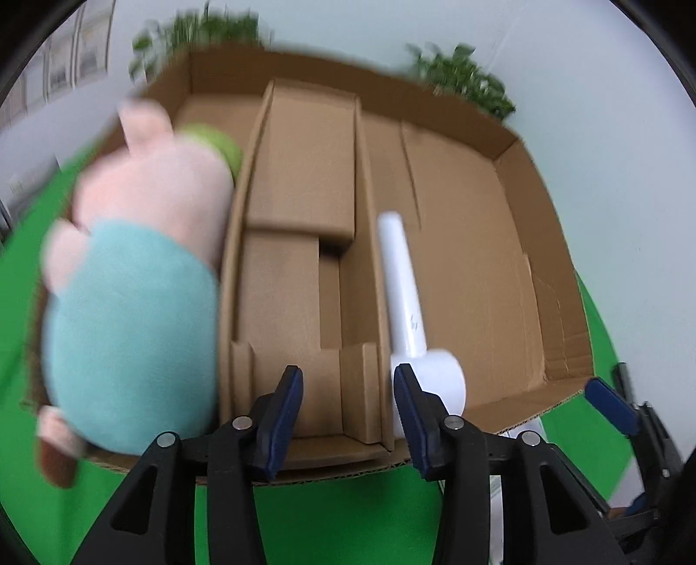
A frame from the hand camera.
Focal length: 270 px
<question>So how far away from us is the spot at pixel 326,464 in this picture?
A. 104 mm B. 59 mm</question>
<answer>A</answer>
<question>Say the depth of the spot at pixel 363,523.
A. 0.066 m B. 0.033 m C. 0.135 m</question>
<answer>C</answer>
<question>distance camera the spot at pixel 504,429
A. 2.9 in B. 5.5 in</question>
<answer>B</answer>
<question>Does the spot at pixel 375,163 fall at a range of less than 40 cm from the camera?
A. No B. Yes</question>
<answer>B</answer>
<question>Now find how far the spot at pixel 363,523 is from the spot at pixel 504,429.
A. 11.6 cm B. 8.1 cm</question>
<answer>A</answer>
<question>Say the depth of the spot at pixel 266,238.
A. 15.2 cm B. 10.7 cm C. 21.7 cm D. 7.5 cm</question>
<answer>A</answer>
